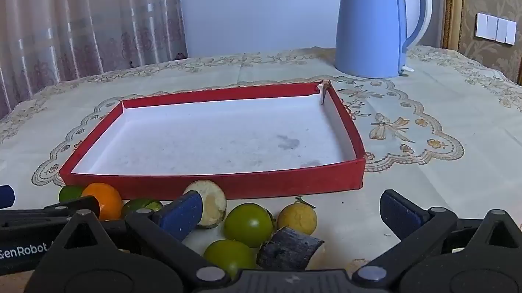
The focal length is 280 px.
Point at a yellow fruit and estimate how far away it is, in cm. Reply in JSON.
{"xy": [297, 216], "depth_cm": 19.5}
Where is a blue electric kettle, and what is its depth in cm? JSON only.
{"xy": [372, 42], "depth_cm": 50.3}
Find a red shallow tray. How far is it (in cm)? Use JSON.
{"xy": [148, 138], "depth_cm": 33.2}
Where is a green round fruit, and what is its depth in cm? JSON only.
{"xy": [250, 225], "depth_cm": 18.5}
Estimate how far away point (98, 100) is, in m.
0.474
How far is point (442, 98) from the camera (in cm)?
43.4
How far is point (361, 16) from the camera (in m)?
0.491
